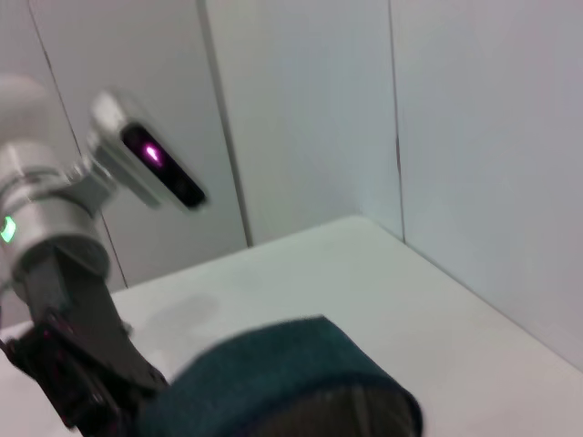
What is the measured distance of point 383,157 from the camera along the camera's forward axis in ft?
2.375

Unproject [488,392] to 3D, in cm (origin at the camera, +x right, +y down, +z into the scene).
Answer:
(17.3, 15.7, 50.5)

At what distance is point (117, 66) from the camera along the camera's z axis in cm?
134.4

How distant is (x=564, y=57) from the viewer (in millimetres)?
432

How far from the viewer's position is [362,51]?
27.14 inches

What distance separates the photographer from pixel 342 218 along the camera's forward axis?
2.740 feet

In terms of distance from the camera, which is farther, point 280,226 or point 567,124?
point 280,226

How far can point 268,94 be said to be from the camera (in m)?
1.055

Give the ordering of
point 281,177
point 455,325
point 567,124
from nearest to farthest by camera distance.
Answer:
point 567,124
point 455,325
point 281,177

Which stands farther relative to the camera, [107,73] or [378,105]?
[107,73]

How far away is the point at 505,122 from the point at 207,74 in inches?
40.65

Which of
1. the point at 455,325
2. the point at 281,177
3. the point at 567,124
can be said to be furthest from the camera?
the point at 281,177

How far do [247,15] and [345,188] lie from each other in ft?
1.334

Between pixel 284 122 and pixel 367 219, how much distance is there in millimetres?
303

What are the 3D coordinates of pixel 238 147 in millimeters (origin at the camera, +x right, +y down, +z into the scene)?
(-152, -186, 1414)

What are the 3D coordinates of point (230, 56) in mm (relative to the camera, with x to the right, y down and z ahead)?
(-148, -359, 1214)

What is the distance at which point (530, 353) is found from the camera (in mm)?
541

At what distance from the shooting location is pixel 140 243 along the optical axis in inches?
62.38

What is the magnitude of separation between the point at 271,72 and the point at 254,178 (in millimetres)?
386

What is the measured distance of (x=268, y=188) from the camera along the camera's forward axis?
49.59 inches

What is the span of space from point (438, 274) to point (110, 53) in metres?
1.012

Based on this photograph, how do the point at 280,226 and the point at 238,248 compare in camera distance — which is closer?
the point at 280,226

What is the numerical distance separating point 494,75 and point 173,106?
1.059m
